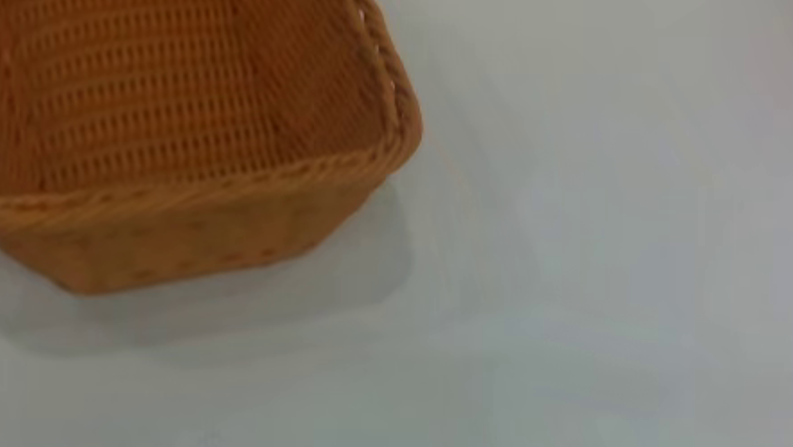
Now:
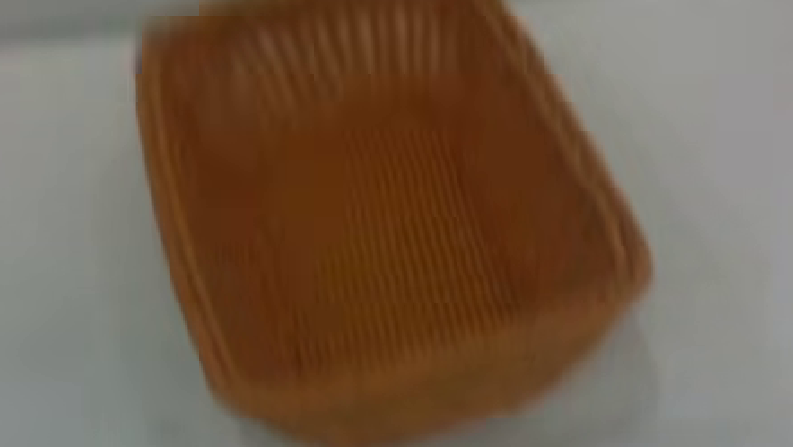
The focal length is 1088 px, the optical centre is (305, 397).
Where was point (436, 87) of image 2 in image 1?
out of view
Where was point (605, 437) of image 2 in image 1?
[355, 305]
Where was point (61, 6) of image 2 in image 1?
out of view
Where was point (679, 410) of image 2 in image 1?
[428, 286]
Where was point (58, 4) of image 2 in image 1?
out of view
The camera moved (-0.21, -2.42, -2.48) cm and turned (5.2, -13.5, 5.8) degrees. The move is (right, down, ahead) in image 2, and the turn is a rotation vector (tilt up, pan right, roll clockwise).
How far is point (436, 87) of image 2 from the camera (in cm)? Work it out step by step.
Same point in image 1: out of view, so can't triangulate
Depth ≈ 61.9 cm
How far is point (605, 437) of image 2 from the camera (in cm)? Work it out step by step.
Same point in image 1: (355, 305)
Lens distortion: small
Without the rotation = (355, 305) rotated by (-5.2, 13.5, -5.8) degrees = (614, 385)
Shift in y = 385 - 437 = -52 px
Pixels from centre = 385 - 397 = -12 px
Depth = (focal length * move down - pixels from centre * move ahead) / shift = (1088 * (-2.42) - (-12) * (-2.48)) / (-52) = (-2632.96 - 29.76) / (-52) = -2662.72 / (-52) = 51.2 cm
